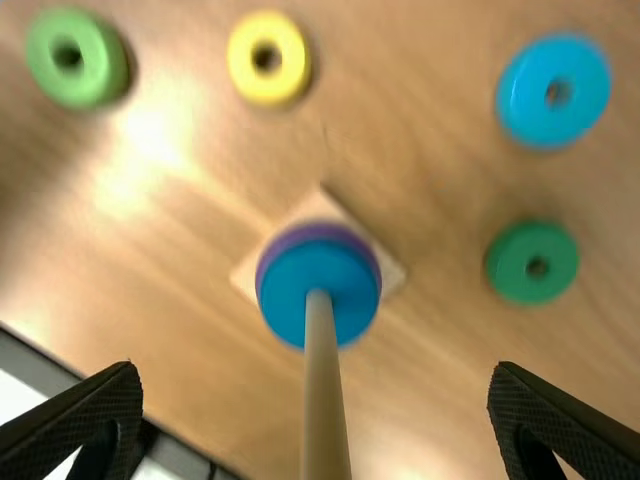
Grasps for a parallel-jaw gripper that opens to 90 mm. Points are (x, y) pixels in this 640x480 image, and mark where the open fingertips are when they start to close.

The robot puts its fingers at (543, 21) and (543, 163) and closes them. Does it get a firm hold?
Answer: Yes

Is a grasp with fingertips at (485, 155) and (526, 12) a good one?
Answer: No

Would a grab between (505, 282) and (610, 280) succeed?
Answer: No

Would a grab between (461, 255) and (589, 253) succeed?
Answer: Yes

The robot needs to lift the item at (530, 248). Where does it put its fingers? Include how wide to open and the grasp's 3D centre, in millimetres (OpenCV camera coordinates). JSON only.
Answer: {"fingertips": [[491, 303], [561, 209]], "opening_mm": 78, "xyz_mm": [145, 11, 264]}

